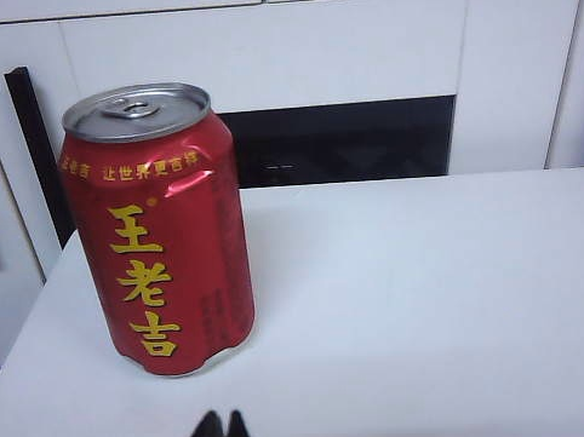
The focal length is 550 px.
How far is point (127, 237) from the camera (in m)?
0.195
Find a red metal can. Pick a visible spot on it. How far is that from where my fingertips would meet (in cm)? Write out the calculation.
Where the fingertips would meet: at (225, 423), depth ~ 9.6 cm
Red metal can: at (159, 229), depth ~ 19.6 cm
Ahead = object depth - fingertip depth = 19.6 - 9.6 = 10.0 cm
Right of the fingertips ~ -3.3 cm
Down from the fingertips ~ -3.0 cm
Total distance = sqrt(ahead**2 + right**2 + down**2) = sqrt(10.0**2 + (-3.3)**2 + (-3.0)**2) = 10.9 cm
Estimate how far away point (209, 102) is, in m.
0.199
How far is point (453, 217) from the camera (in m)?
0.328
